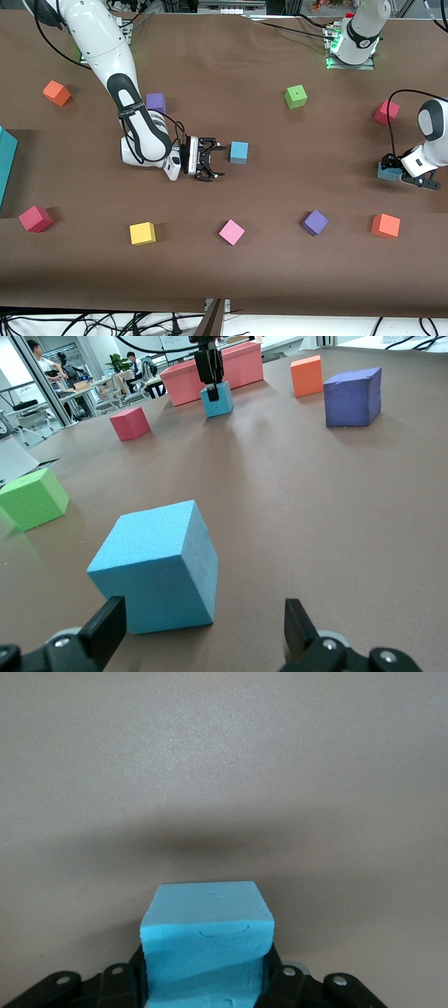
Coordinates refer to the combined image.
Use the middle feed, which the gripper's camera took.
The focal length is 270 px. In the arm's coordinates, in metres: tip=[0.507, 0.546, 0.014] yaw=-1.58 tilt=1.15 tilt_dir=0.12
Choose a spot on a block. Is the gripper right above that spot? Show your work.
Block: at (158, 570)
Going straight down, the gripper lands at: (219, 627)
Gap right in the image ≈ -0.020 m
Gap up in the image ≈ 0.004 m
Image right, in the arm's axes = (cos(yaw), sin(yaw)) = (cos(-1.58), sin(-1.58)) = (-0.009, -1.000)
Image up, in the arm's axes = (-sin(yaw), cos(yaw)) = (1.000, -0.009)
Move = gap right × image right + gap up × image up = -0.020 × (-0.009, -1.000) + 0.004 × (1.000, -0.009) = (0.004, 0.020) m
Goal = tip + move = (0.507, 0.546) + (0.004, 0.020) = (0.511, 0.566) m
Distance to move = √(0.004² + 0.020²) = 0.02040 m
Lined up (within 0.02 m)? 0.02040 ≥ 0.02, so no
